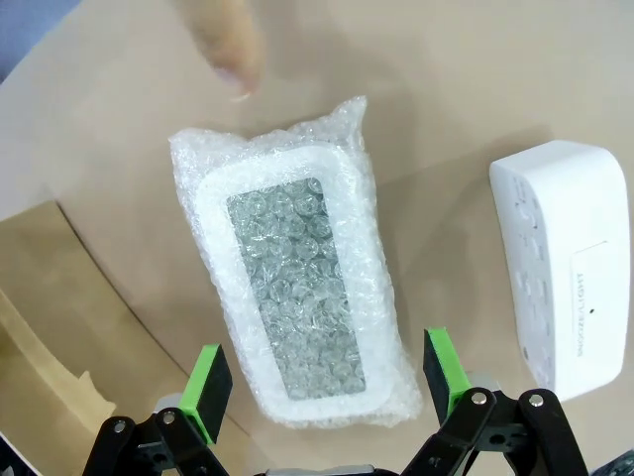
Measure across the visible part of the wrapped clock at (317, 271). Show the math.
True size ≈ 7.4 cm
Endpoints: (217, 290), (383, 259)
Size in pixels = √((383 − 217)² + (290 − 259)²) = 169 px
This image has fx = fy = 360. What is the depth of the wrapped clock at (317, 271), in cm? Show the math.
Depth = focal length × true size / size in pixels = 360 × 7.4 / 169 = 15.8 cm
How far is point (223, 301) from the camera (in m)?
0.159
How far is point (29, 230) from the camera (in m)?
0.176
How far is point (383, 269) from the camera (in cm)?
15.7
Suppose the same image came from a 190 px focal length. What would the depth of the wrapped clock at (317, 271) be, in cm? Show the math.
Depth = focal length × true size / size in pixels = 190 × 7.4 / 169 = 8.3 cm
